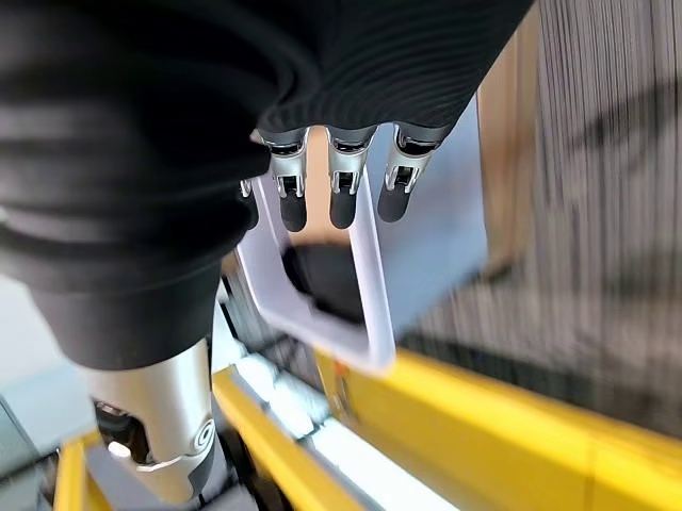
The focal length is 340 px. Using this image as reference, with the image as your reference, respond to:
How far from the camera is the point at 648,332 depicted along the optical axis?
1.763 feet

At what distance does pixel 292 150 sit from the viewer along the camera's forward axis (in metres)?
0.141

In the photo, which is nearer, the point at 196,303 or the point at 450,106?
the point at 196,303

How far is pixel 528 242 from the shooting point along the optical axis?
623 millimetres

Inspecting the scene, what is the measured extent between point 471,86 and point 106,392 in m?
0.103

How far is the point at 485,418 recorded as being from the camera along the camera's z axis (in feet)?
2.074

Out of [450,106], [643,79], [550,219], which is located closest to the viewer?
[450,106]

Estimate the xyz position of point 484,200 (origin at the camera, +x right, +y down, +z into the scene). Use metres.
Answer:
(0.238, -0.106, 0.504)

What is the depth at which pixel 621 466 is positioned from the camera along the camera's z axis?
0.474 metres

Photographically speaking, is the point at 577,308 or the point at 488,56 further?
the point at 577,308

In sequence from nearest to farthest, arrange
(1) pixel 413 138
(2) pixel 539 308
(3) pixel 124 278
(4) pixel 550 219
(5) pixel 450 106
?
1. (3) pixel 124 278
2. (5) pixel 450 106
3. (1) pixel 413 138
4. (4) pixel 550 219
5. (2) pixel 539 308

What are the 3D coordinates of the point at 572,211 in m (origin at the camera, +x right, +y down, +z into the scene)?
(0.408, -0.100, 0.555)

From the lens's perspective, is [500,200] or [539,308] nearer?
[500,200]

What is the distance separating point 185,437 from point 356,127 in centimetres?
8.4

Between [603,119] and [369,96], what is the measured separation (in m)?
0.593

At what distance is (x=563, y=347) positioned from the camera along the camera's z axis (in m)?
0.646

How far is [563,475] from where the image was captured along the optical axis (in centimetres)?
55.2

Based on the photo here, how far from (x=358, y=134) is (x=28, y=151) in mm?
101

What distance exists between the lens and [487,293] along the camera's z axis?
0.723 meters

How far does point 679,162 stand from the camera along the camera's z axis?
441 mm

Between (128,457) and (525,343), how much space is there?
2.573ft

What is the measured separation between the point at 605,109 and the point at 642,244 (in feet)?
0.681

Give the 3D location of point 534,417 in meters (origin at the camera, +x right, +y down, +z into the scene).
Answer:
(0.345, 0.241, 0.556)
